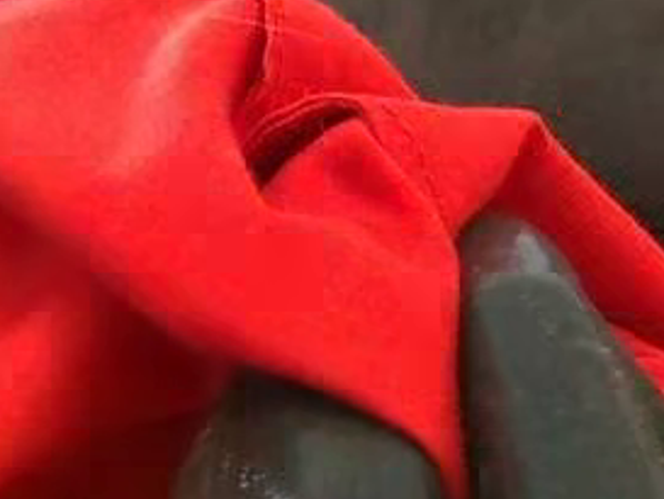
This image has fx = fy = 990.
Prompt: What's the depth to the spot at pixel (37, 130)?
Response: Maybe 7.3 cm.

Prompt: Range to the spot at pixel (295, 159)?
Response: It's roughly 7.8 cm from the lens.

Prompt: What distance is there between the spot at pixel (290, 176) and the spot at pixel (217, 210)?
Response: Around 1.3 cm.

